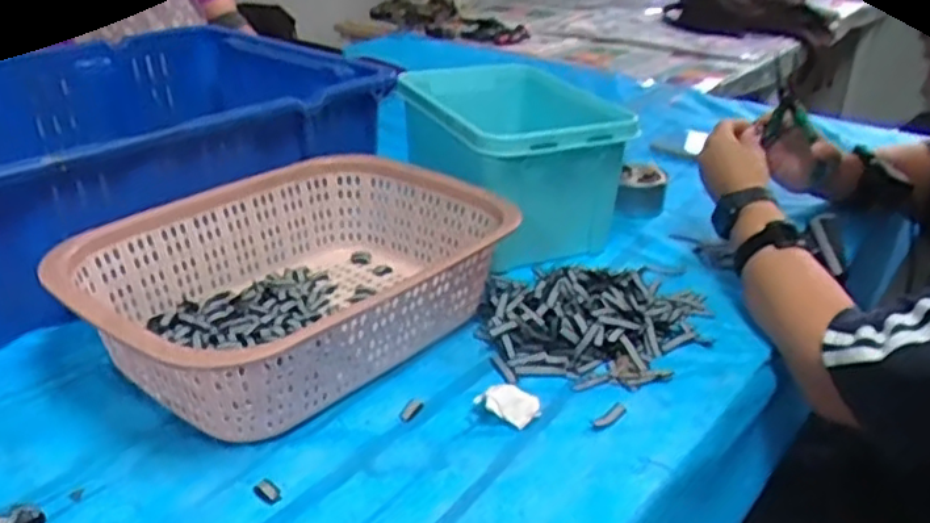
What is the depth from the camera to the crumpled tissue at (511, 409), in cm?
61.1
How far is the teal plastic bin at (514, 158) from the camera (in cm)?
85.9
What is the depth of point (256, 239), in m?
0.65
